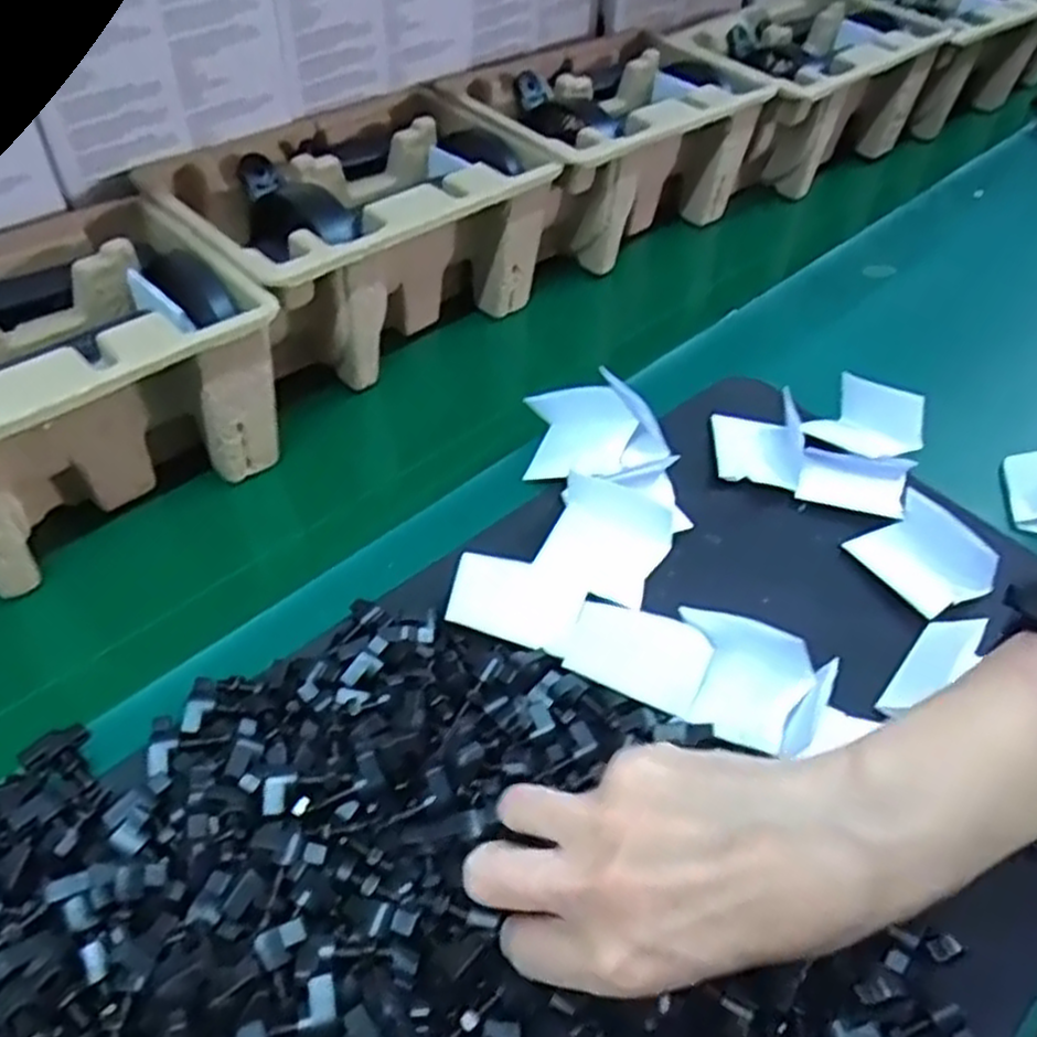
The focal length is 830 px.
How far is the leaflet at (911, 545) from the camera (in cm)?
43.2
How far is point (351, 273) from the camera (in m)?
0.488
